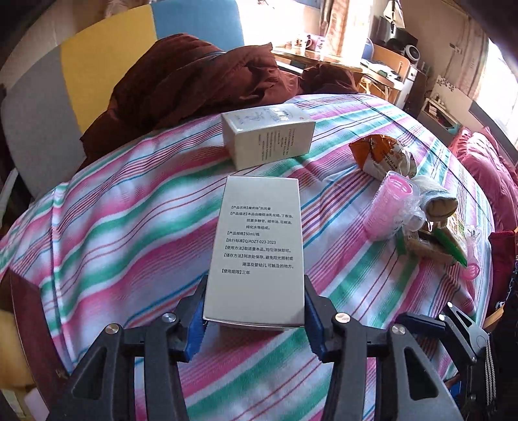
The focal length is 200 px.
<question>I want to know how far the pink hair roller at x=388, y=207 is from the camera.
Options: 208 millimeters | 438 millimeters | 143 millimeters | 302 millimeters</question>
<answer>143 millimeters</answer>
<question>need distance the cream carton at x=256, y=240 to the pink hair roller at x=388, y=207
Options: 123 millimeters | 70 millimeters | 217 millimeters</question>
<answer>123 millimeters</answer>
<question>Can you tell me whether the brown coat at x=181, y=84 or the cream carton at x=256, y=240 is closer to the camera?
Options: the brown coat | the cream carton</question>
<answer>the cream carton</answer>
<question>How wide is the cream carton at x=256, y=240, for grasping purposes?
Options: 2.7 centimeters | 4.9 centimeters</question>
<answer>4.9 centimeters</answer>
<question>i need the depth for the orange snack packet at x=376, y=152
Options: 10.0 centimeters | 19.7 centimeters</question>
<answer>19.7 centimeters</answer>
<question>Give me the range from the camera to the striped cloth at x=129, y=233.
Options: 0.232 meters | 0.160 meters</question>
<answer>0.160 meters</answer>
